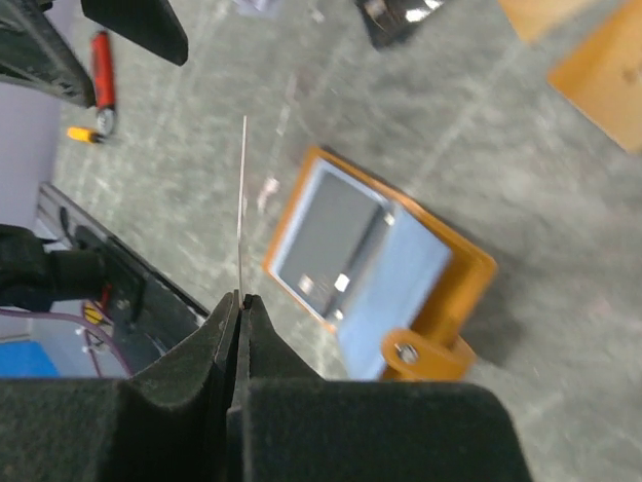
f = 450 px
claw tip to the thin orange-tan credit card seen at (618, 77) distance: 19.1cm
